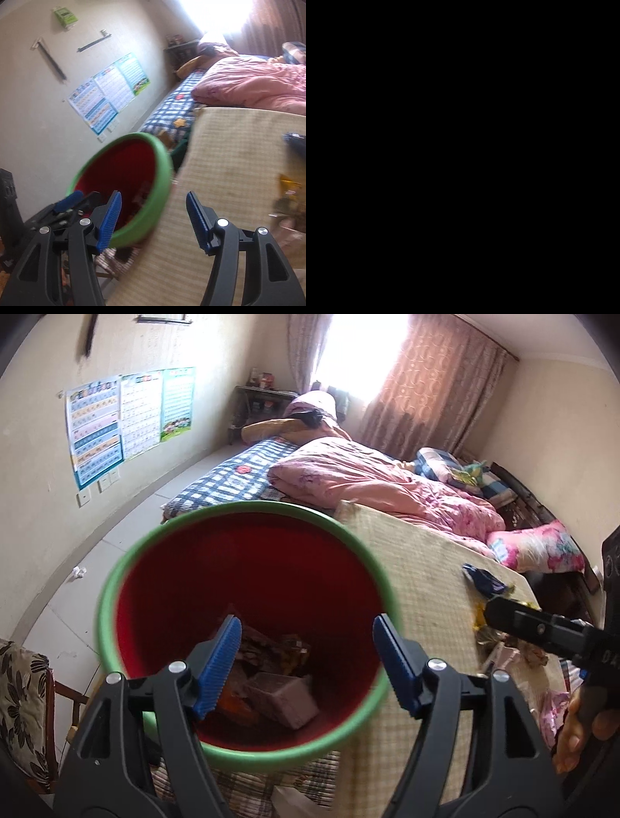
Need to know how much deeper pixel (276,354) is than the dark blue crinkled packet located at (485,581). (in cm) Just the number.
163.5
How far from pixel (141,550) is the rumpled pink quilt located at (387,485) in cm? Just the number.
98.0
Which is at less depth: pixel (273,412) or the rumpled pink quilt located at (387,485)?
rumpled pink quilt located at (387,485)
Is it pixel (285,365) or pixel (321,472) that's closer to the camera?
pixel (321,472)
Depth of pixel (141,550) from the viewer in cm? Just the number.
16.3
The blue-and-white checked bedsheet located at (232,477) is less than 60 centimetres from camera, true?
no
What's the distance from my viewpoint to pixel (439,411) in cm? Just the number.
198.0
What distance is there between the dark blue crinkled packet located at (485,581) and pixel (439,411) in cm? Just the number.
261.6
